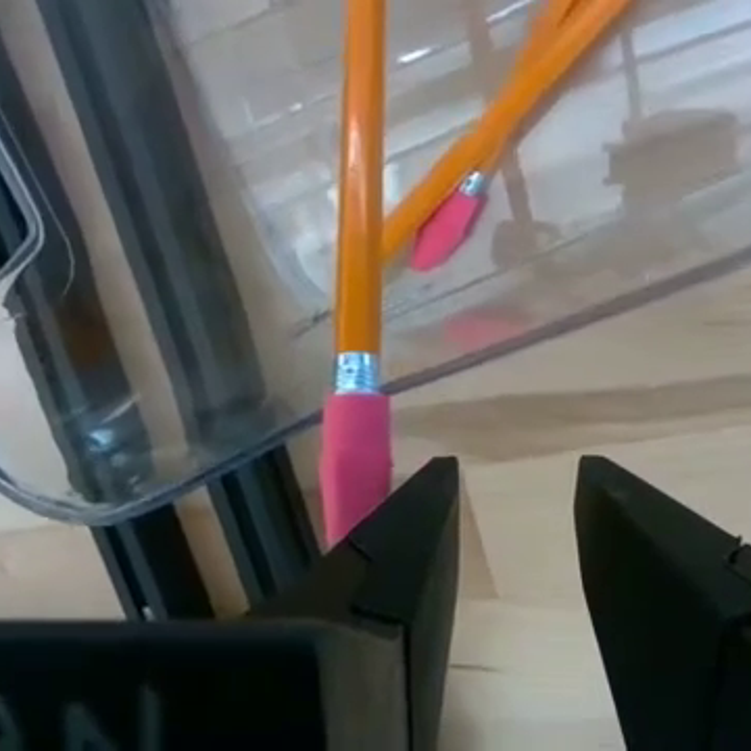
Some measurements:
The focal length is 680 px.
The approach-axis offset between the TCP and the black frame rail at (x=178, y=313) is 4.1 in.
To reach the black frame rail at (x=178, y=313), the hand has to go left.
